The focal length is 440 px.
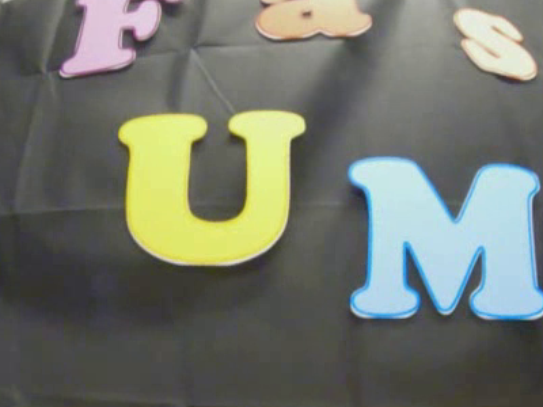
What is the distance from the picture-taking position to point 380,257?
29.31 inches

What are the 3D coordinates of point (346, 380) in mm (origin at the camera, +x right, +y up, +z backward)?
(142, -348, -702)

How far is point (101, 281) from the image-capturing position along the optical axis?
747 mm

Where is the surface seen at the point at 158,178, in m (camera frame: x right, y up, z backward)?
(-0.210, 0.060, -0.805)

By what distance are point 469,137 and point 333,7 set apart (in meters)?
0.46

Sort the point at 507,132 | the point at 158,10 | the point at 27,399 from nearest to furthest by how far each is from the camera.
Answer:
the point at 27,399, the point at 507,132, the point at 158,10

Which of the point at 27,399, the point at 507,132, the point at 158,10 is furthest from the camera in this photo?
the point at 158,10

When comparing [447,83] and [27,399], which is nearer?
[27,399]

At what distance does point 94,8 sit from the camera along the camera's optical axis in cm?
95.5

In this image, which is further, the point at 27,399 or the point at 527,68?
the point at 527,68

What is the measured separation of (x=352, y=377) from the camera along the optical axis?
27.65 inches

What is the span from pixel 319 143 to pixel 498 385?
0.62m

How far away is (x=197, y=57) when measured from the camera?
89.2 cm

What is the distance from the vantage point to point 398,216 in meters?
0.76

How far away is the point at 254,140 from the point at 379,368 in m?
0.53

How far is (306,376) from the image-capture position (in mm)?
707

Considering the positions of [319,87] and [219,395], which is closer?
[219,395]

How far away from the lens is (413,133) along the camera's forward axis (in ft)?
2.67

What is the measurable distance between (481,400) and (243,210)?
607 millimetres

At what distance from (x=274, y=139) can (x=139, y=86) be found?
31.9 centimetres

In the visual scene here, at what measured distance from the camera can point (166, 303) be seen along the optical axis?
2.432 ft

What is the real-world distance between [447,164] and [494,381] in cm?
47.2

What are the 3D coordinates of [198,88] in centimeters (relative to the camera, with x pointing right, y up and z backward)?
(-14.0, 27.7, -87.0)
